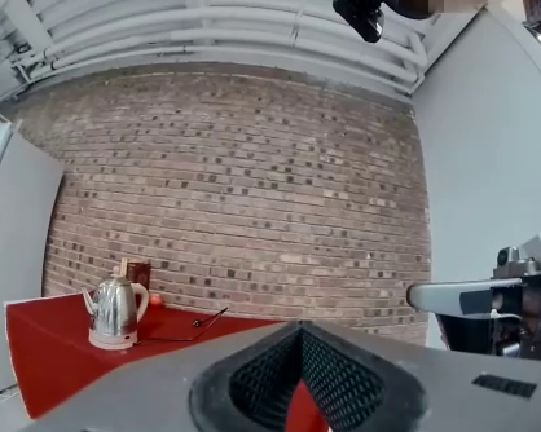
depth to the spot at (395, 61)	118.4 cm.
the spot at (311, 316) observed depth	97.5 cm.
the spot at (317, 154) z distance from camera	119.9 cm.
